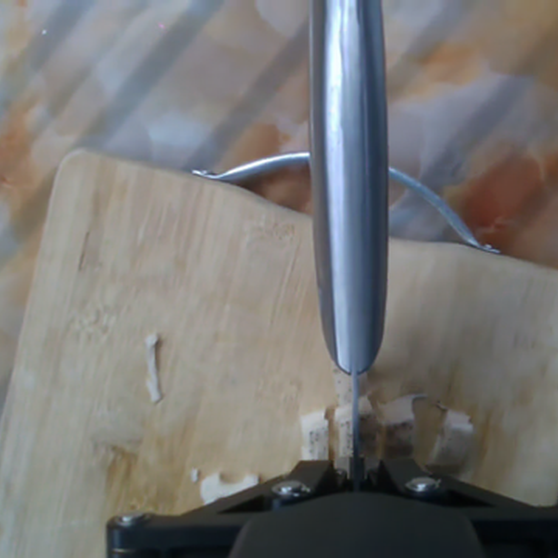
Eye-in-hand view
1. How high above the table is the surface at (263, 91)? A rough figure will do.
~0 cm.
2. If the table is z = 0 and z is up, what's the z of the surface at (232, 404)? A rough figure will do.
~2 cm.
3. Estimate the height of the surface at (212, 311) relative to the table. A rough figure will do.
~2 cm.
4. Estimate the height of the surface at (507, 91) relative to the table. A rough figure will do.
~0 cm.
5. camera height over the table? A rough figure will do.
~30 cm.
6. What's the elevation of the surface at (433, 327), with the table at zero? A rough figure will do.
~2 cm.
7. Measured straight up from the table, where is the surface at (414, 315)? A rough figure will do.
~2 cm.
